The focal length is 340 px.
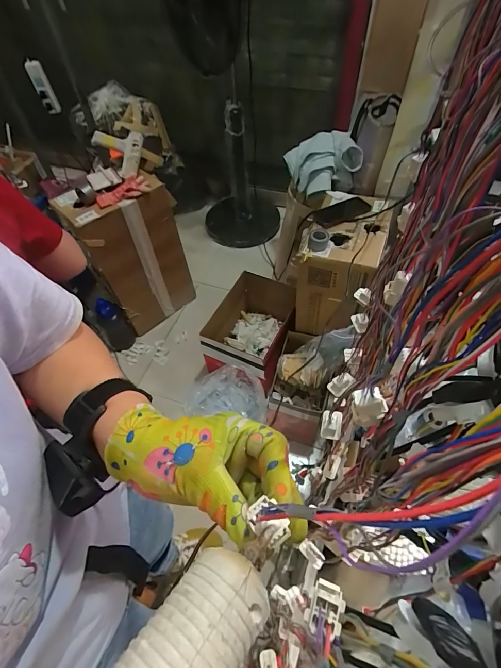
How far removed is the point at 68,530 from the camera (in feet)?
0.99

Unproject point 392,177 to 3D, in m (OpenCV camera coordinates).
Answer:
(0.447, -0.494, 1.074)

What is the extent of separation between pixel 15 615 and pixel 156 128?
1981 mm

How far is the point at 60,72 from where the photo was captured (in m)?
1.35

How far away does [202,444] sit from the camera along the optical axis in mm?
231

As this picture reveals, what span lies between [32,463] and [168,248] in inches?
45.82

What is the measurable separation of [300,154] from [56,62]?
1.01 meters

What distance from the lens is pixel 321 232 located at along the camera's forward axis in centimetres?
94.1

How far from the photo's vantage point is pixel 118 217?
1.11m

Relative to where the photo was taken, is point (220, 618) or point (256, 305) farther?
point (256, 305)

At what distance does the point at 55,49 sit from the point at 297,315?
136.5cm

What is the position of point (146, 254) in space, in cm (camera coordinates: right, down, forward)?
(-37.7, -28.8, 123.4)

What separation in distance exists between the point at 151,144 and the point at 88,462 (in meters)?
1.86

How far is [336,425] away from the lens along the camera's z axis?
50.6 cm

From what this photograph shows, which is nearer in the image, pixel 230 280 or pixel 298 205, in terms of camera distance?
pixel 298 205

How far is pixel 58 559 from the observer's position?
0.29 m

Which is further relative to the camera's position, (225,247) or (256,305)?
(225,247)

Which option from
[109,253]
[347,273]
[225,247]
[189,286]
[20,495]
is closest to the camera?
[20,495]

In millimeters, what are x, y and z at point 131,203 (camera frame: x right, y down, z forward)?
(-385, -419, 1100)

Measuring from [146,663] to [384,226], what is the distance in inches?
40.56

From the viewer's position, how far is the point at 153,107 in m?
1.72

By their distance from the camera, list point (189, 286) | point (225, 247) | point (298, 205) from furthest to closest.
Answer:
point (225, 247)
point (189, 286)
point (298, 205)

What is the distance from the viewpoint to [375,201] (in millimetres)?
1030
